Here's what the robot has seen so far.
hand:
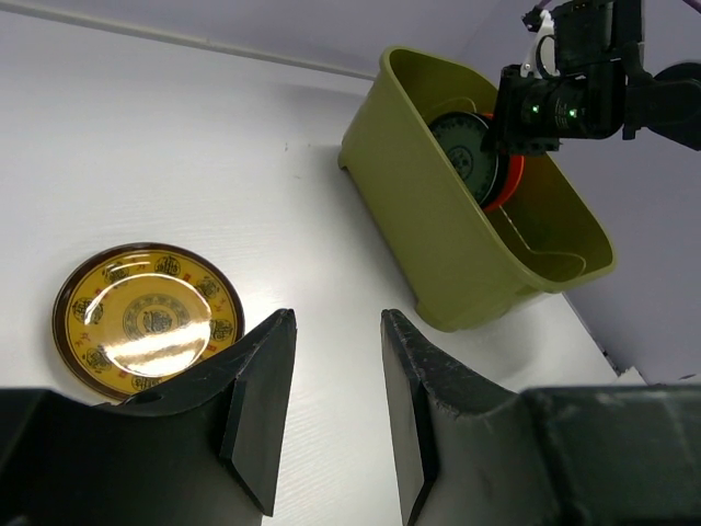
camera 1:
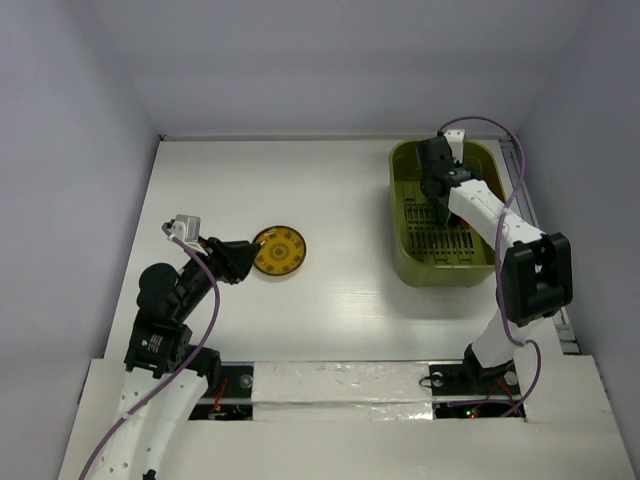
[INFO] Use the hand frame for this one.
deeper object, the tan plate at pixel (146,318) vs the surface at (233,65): the surface at (233,65)
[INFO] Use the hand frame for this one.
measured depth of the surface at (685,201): 68 cm
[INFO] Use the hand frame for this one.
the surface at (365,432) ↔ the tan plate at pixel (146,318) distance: 23 cm
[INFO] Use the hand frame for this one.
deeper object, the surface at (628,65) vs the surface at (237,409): the surface at (628,65)
